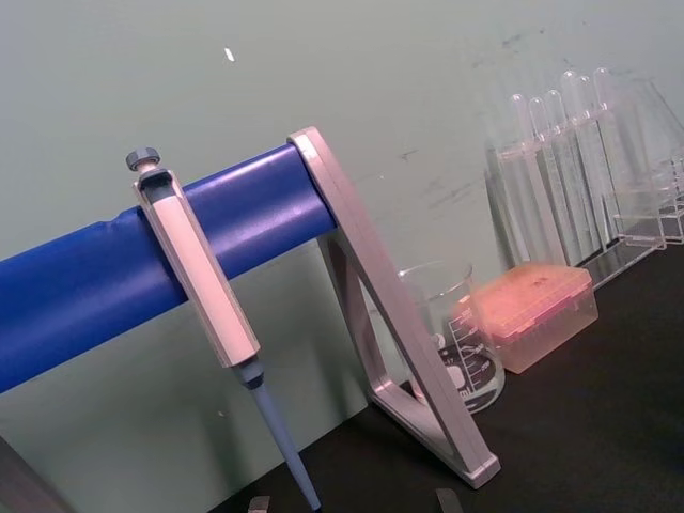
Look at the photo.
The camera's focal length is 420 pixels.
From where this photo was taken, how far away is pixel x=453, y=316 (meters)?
0.370 meters

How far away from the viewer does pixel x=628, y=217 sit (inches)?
21.9 inches

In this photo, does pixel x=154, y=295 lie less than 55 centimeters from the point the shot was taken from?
yes

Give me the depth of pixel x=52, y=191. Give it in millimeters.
359 millimeters

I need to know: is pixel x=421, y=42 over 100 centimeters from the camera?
no

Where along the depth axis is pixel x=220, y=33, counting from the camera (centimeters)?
40.4 centimeters

